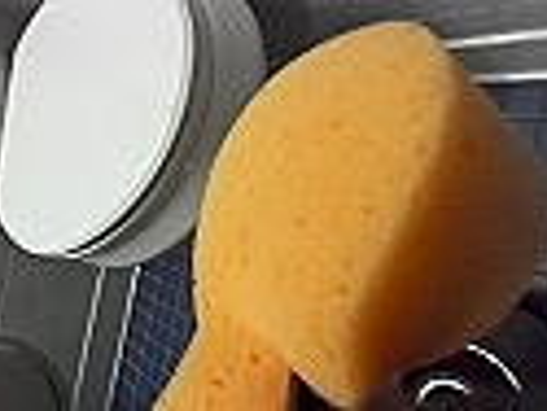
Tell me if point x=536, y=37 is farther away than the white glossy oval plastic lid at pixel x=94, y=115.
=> Yes
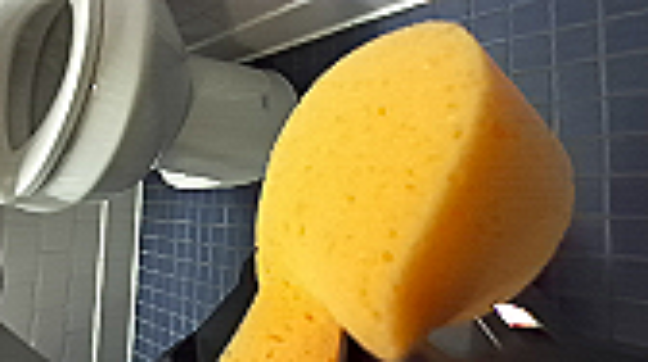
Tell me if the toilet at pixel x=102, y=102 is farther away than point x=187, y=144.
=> No
